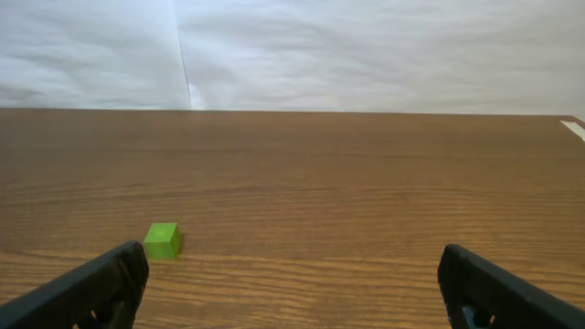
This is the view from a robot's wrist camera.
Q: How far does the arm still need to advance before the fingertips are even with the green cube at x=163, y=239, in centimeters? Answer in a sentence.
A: Counting only the direction the gripper points, the green cube at x=163, y=239 is ahead of the jaw tips by 12.9 centimeters.
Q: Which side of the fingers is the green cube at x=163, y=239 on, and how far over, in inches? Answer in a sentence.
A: The left/right gap between the gripper fingers and the green cube at x=163, y=239 measures 5.4 inches to the left.
